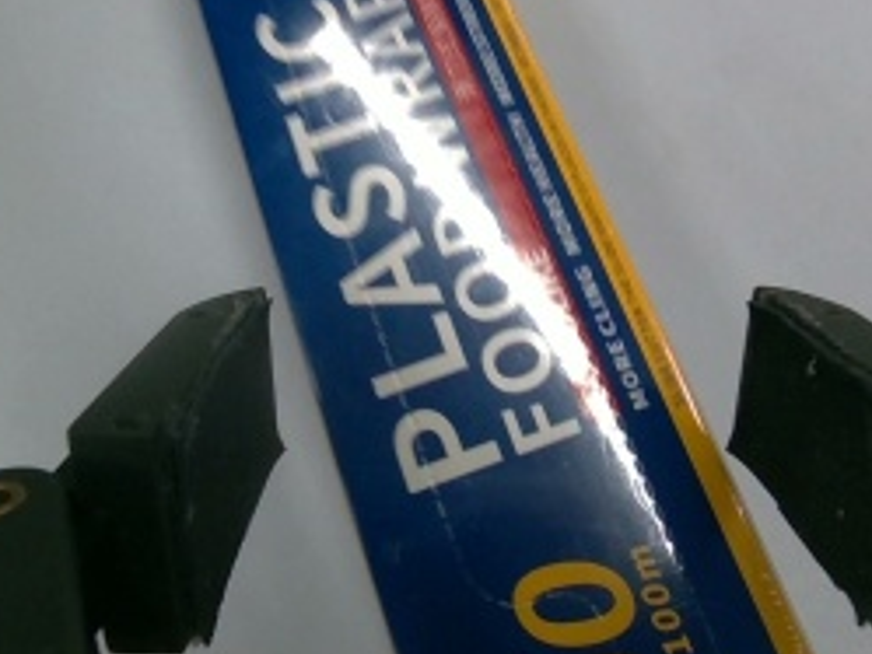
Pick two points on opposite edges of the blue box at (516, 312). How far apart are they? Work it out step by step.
Actual size ~ 4.9 cm
Edges: (321, 403), (629, 261)
Size in the image = sqrt((629 - 321)**2 + (403 - 261)**2) = 339 px
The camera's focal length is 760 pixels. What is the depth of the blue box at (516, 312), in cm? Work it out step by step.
Distance = focal length * actual size / size in the image = 760 * 4.9 / 339 = 11.0 cm
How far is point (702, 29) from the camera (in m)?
0.18
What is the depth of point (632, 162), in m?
0.17
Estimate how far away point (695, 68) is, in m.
0.18
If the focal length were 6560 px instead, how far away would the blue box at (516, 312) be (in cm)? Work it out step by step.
Distance = focal length * actual size / size in the image = 6560 * 4.9 / 339 = 94.8 cm
